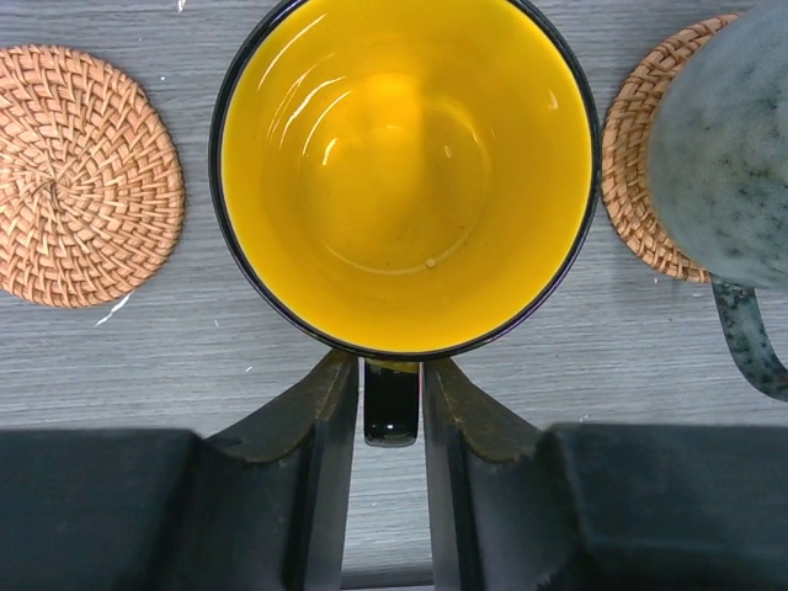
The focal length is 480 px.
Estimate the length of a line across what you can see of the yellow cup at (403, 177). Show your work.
Actual size ≈ 8.4 cm
Edge pixels: (221, 177), (591, 177)
Size in the image = 591 − 221 = 370 px
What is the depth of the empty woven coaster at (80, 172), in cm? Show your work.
Actual size ≈ 9.5 cm
Edge pixels: (92, 57), (92, 304)
Size in the image = 304 − 57 = 247 px
Distance from the camera = focal length × actual size / size in the image = 480 × 9.5 / 247 = 18.5 cm
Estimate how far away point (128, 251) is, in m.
0.19
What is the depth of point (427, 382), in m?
0.12
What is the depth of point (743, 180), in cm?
13.2
